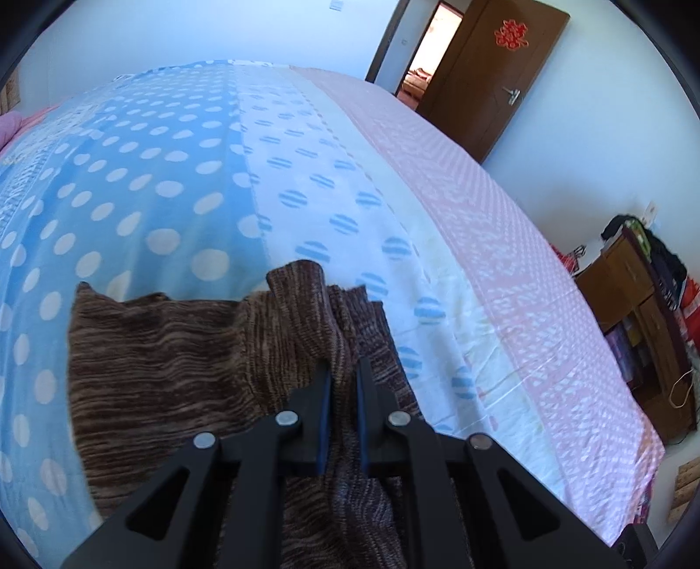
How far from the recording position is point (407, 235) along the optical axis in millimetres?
287

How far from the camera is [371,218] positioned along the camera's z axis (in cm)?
28.4

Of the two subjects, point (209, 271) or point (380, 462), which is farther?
point (209, 271)

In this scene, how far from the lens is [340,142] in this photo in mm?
376

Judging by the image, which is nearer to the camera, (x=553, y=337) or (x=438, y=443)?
(x=438, y=443)

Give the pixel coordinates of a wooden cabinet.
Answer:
(635, 315)

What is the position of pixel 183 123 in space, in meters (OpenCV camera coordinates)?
(-0.256, -0.281, 0.306)

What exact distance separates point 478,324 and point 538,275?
223mm

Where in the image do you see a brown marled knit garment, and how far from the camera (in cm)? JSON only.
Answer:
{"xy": [166, 363], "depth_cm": 14.0}

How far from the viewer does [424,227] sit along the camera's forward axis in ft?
1.02

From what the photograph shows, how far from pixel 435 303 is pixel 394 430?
0.19m

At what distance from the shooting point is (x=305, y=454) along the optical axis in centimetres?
6.5

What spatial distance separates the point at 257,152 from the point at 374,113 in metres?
0.41

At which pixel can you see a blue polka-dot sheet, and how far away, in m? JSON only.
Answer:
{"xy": [145, 184], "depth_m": 0.222}

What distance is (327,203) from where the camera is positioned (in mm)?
274

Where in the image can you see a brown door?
(495, 75)

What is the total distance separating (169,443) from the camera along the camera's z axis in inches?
4.28

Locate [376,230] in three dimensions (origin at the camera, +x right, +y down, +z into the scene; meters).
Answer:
(0.037, -0.072, 0.276)

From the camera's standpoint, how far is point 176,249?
0.19m

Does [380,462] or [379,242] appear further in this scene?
[379,242]

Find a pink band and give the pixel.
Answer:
(503, 245)

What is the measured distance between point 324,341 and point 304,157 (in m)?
0.29
